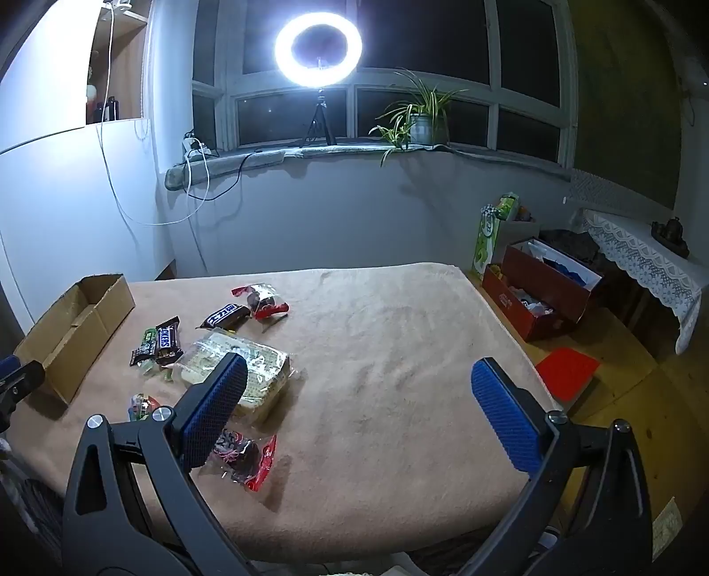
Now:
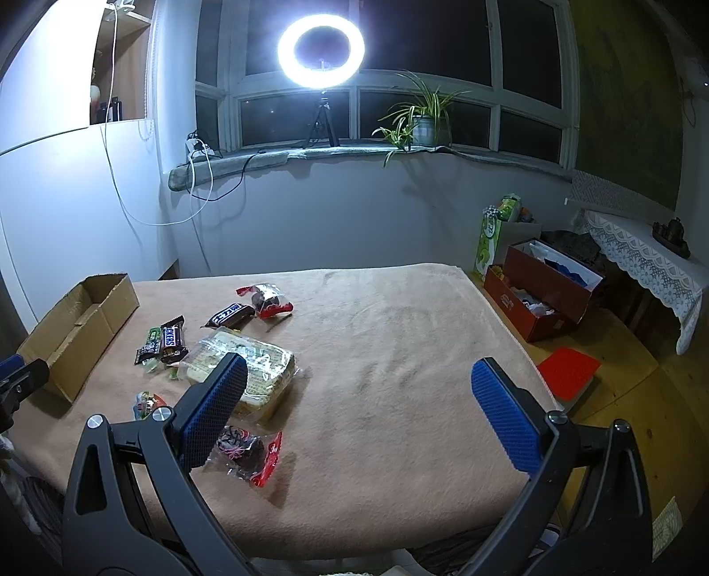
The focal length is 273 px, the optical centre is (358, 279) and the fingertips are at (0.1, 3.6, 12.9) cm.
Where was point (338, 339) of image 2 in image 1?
[335, 340]
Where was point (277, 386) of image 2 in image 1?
[272, 388]
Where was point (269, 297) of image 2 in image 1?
[264, 297]
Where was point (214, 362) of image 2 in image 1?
[209, 364]
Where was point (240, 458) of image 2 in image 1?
[234, 462]
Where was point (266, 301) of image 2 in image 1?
[261, 302]
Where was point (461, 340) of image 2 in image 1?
[459, 341]
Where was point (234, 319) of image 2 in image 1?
[229, 320]
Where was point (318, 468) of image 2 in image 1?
[314, 472]
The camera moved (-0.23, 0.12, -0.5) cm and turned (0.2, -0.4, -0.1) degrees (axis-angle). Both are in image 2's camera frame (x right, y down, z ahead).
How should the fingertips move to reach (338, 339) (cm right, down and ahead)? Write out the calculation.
In image 1: (335, 340)
Lens distortion: small
With the camera's turn undone = (335, 340) rotated by (-0.2, 0.4, 0.1) degrees = (337, 341)
Disparity in y = 341 - 339 = 2 px, too small to triangulate
Depth ≈ 33.2 cm
Right of the camera = (x - centre x) · depth / focal length = (338 - 358) · 33.2 / 273 = -2.4 cm
Down from the camera = (y - centre y) · depth / focal length = (339 - 279) · 33.2 / 273 = 7.3 cm
Offset = (right, down, depth) - fingertips = (-2.4, 7.3, 33.2) - (0.1, 3.6, 12.9) = (-2.5, 3.7, 20.3) cm
Would closing now pinch that exact spot? no
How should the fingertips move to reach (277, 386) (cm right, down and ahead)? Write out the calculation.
In image 1: (272, 388)
Lens distortion: small
With the camera's turn undone = (272, 388) rotated by (-0.2, 0.4, 0.1) degrees = (274, 389)
Disparity in x = 274 - 277 = -3 px, too small to triangulate
Depth ≈ 23.3 cm
Right of the camera ≈ -7.6 cm
Down from the camera ≈ 10.0 cm
Offset = (right, down, depth) - fingertips = (-7.6, 10.0, 23.3) - (0.1, 3.6, 12.9) = (-7.7, 6.4, 10.4) cm
Would closing now pinch that exact spot? no
